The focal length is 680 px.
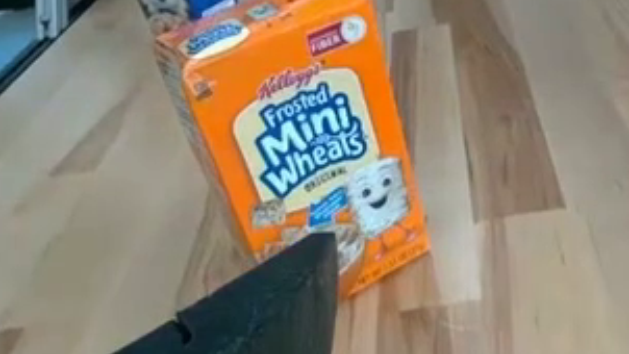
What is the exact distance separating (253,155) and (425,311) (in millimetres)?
97

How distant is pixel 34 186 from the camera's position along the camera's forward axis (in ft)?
1.49

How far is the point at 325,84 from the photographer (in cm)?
25.2

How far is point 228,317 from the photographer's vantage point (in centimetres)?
7.9

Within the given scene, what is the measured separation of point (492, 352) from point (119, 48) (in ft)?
1.53

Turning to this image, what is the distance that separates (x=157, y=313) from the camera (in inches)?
12.89

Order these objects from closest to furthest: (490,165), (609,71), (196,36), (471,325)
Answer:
(196,36)
(471,325)
(490,165)
(609,71)

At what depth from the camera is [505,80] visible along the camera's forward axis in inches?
16.30

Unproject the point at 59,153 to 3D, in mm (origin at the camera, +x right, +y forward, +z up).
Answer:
(-163, 484, 17)

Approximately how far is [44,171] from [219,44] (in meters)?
0.27

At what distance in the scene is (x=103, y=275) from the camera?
0.36 meters

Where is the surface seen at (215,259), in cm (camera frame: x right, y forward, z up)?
(-4.6, 34.7, -4.0)

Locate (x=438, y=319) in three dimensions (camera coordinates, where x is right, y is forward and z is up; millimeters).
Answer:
(51, 275, -58)

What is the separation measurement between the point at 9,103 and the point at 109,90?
3.22 inches

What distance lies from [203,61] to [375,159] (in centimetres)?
8.0

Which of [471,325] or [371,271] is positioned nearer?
[471,325]

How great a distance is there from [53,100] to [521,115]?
361 mm

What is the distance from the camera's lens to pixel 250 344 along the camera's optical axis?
0.07m

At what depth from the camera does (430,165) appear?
1.184 ft

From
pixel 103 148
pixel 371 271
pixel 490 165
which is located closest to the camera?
pixel 371 271

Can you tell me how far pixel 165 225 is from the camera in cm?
38.1

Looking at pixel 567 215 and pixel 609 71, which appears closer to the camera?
pixel 567 215

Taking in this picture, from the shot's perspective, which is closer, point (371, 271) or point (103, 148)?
point (371, 271)
